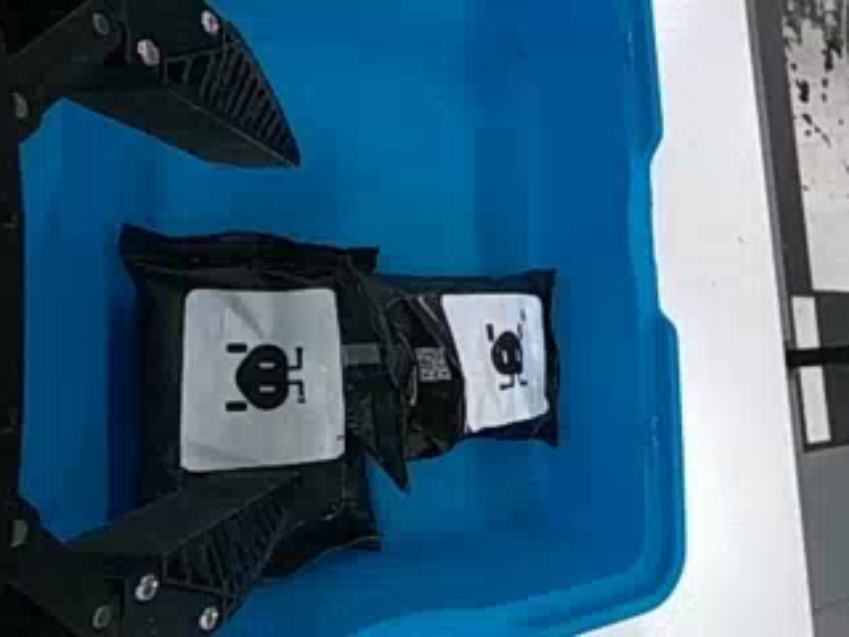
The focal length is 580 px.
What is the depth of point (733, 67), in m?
0.421
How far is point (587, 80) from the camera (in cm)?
28.7
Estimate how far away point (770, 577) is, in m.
0.373
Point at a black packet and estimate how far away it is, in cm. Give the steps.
Pixel: (470, 322)
Opposite edges: (464, 279), (469, 436)
Size in the image = √((469 - 464)² + (436 - 279)²) = 157 px
Actual size ≈ 6.5 cm
Depth = focal length · actual size / size in the image = 580 · 6.5 / 157 = 24.0 cm
